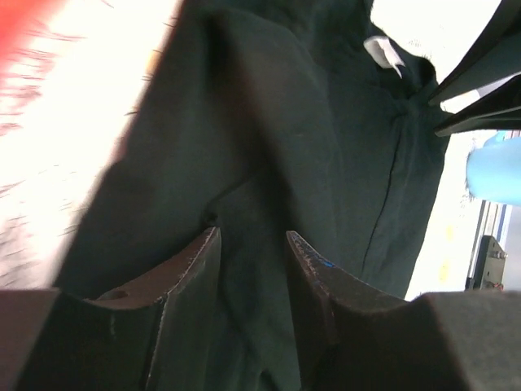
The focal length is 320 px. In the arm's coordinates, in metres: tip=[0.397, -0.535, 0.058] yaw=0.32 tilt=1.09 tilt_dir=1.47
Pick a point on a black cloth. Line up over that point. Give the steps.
Black cloth: pixel (272, 129)
Where the gripper would land: (232, 235)
Offset right in the image ≈ 0.010 m
Offset up in the image ≈ 0.052 m
Image right, in the arm's axes = (cos(yaw), sin(yaw)) = (cos(0.32), sin(0.32)) = (0.949, 0.315)
Image up, in the arm's axes = (-sin(yaw), cos(yaw)) = (-0.315, 0.949)
Move = offset right × image right + offset up × image up = 0.010 × (0.949, 0.315) + 0.052 × (-0.315, 0.949) = (-0.007, 0.052) m
Target = tip + move = (0.397, -0.535) + (-0.007, 0.052) = (0.390, -0.483) m
Length of the move = √((-0.007)² + 0.052²) = 0.052 m
Lined up to begin with (within 0.02 m)? 0.052 ≥ 0.02, so no
